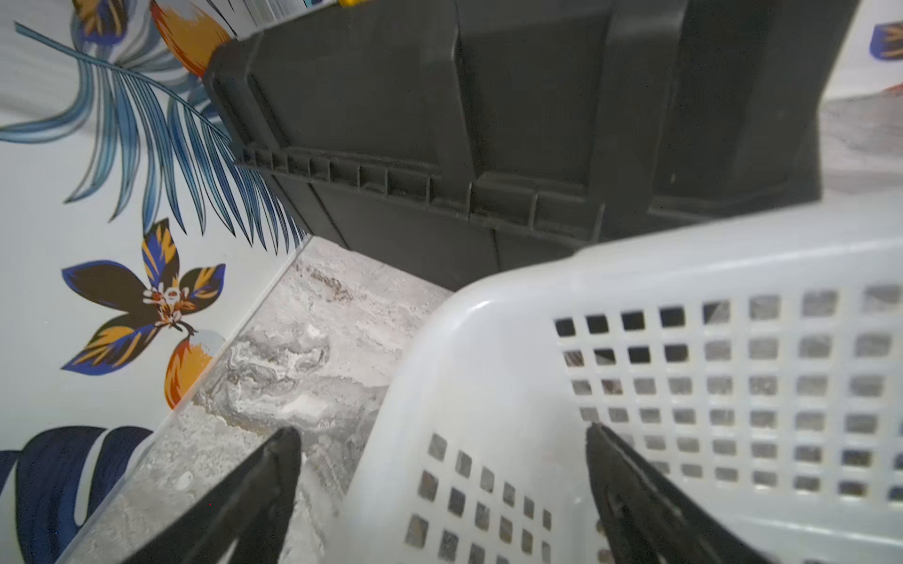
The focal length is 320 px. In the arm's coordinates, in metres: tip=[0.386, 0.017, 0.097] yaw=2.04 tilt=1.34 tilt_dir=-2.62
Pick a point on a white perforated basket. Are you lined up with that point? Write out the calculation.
White perforated basket: pixel (719, 337)
Spot straight below the gripper: (459, 475)
Error right in the picture ≈ 0.085 m
Error up in the picture ≈ 0.017 m
Picture right, in the arm's axes = (cos(yaw), sin(yaw)) = (cos(2.04), sin(2.04)) = (-0.452, 0.892)
Picture up, in the arm's axes = (-sin(yaw), cos(yaw)) = (-0.892, -0.452)
Move = error right × picture right + error up × picture up = 0.085 × (-0.452, 0.892) + 0.017 × (-0.892, -0.452) = (-0.054, 0.068) m
Target = tip + move = (0.386, 0.017) + (-0.054, 0.068) = (0.332, 0.085) m
Length of the move = √((-0.054)² + 0.068²) = 0.087 m
Lined up (within 0.02 m)? 0.087 ≥ 0.02, so no
